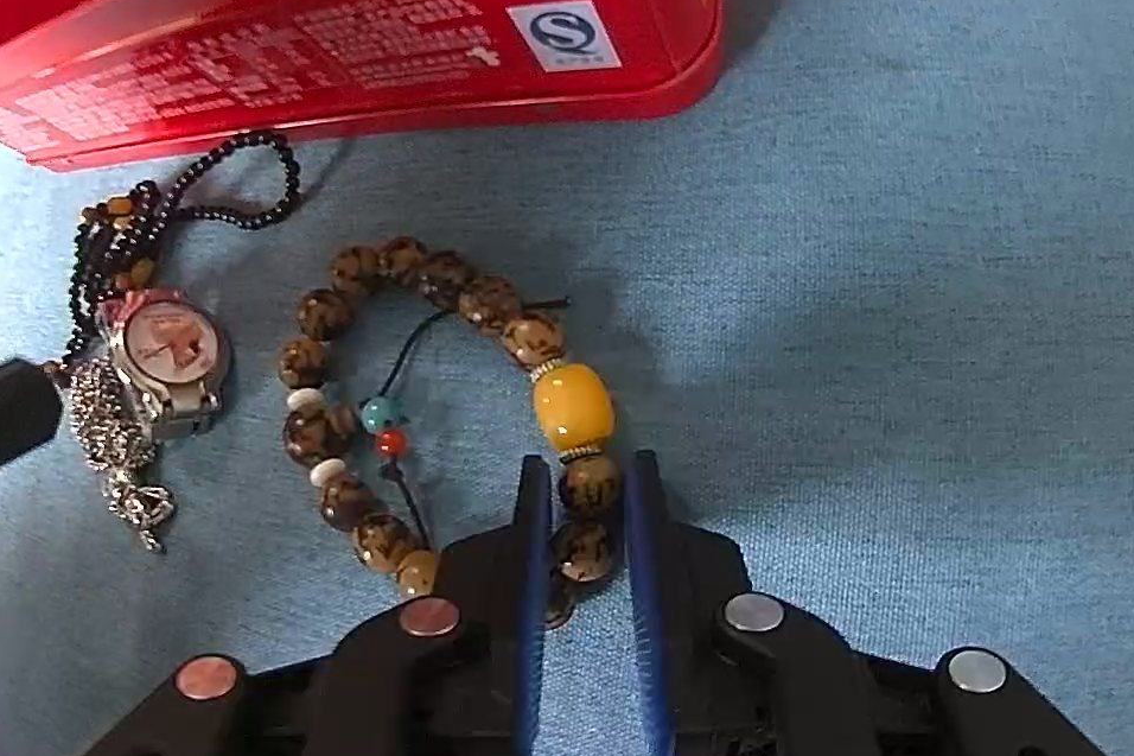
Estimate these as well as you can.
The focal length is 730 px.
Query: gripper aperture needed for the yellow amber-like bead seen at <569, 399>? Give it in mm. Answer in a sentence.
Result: Measured across, the yellow amber-like bead seen at <569, 399> comes to 12 mm.
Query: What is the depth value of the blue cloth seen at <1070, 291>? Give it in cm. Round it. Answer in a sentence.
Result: The blue cloth seen at <1070, 291> appears at a camera distance of 11 cm.
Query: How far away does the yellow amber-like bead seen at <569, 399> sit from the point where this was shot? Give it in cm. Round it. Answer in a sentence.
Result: The yellow amber-like bead seen at <569, 399> sits 12 cm from the camera.
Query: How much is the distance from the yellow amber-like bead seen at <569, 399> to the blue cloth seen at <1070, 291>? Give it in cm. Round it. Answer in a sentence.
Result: The yellow amber-like bead seen at <569, 399> and the blue cloth seen at <1070, 291> sit about 9 cm from each other.
